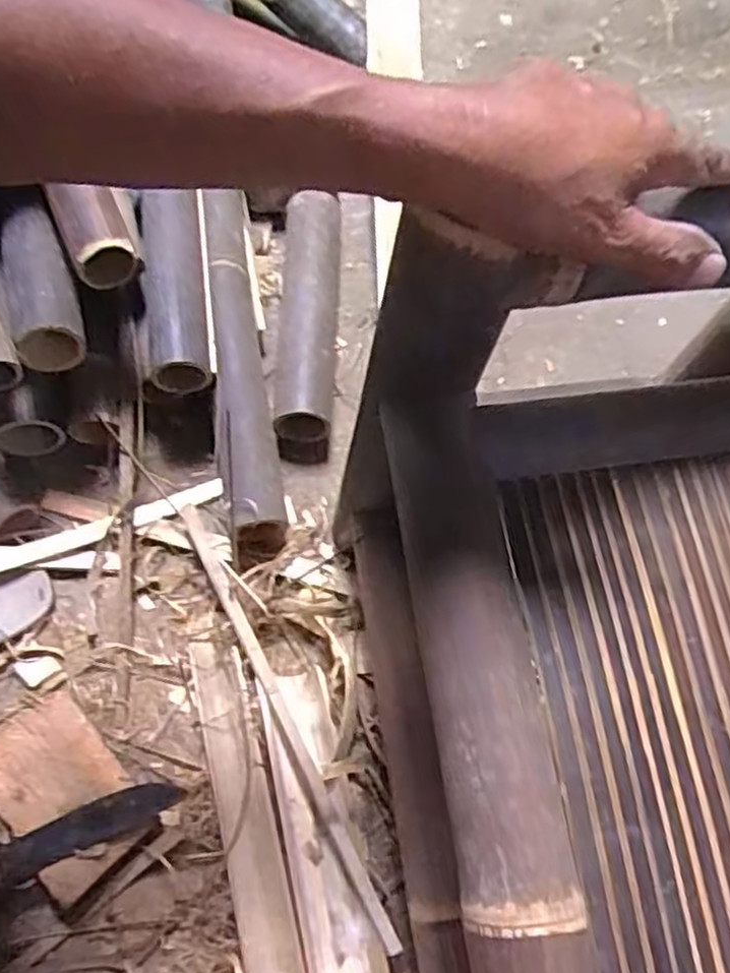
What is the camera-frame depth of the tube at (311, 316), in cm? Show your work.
Opposite edges: (314, 192), (300, 444)
Real size across the view: about 29.0 cm
Size in the image = sqrt((314 - 300)^2 + (444 - 192)^2) = 252 px
Focal length: about 740 px
Distance from the camera = focal length * real size / size in the image = 740 * 29.0 / 252 = 85.2 cm
